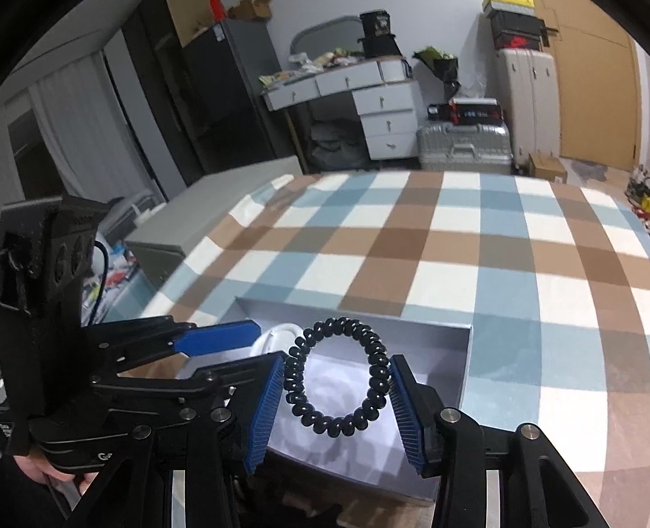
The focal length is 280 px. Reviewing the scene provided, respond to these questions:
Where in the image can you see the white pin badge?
(279, 334)

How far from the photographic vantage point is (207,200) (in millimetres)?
575

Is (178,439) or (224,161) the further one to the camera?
(224,161)

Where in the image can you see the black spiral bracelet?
(338, 377)

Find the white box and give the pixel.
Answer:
[462, 360]

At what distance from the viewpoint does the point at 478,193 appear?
14.40 inches

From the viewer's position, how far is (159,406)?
0.293ft

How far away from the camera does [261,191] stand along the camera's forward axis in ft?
1.769

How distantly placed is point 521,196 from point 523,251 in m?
0.140

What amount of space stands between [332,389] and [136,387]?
137 mm

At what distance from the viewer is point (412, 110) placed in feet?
4.407

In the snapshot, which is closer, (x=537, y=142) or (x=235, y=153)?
(x=537, y=142)

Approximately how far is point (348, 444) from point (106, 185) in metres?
3.623

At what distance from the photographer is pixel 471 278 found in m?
0.244

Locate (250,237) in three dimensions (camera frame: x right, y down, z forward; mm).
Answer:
(-126, -46, 455)

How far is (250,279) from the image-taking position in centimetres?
35.5

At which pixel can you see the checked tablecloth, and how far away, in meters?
(509, 264), 0.241 meters

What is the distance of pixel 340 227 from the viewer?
38.9 centimetres

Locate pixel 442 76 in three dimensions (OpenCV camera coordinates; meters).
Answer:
(0.700, -1.181, 1.324)

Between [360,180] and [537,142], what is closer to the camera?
[360,180]

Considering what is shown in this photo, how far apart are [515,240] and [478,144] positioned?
1.100 meters
